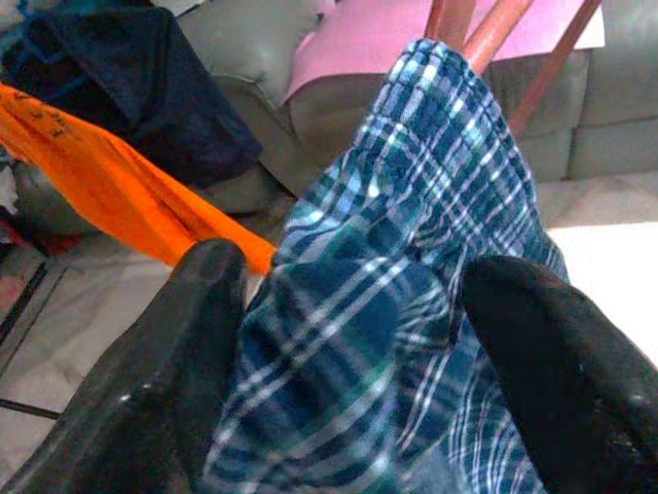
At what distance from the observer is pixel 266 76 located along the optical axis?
856 mm

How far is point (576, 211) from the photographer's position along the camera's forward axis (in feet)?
3.124

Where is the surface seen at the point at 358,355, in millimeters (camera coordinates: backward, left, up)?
(-76, -5, -20)

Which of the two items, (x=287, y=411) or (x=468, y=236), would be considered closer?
(x=287, y=411)

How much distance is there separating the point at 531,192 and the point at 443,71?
6.1 centimetres

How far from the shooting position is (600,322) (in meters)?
0.067

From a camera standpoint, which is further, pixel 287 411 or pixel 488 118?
pixel 488 118

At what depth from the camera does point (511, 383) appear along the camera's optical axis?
82 mm

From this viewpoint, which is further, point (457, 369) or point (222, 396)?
point (457, 369)

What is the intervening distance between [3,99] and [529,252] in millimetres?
716

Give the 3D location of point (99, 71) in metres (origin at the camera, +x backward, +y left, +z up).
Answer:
(-0.649, 0.365, 0.273)

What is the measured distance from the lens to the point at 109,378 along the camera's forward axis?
0.194 ft

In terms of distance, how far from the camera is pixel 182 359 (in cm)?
6.1

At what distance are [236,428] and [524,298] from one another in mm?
61

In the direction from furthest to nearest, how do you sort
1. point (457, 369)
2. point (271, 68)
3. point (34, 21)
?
point (271, 68) > point (34, 21) > point (457, 369)

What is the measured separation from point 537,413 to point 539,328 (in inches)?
0.59

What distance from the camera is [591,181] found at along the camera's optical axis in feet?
3.186

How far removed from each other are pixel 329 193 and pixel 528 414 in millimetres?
60

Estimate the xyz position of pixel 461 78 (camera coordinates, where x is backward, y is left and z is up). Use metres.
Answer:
(-0.104, -0.032, 0.042)

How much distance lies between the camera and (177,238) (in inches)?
28.90

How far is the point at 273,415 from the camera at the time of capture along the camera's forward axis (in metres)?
0.079

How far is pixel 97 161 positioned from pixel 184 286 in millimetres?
664

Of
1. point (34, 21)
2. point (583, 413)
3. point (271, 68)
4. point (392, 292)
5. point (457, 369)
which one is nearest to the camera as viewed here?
point (583, 413)
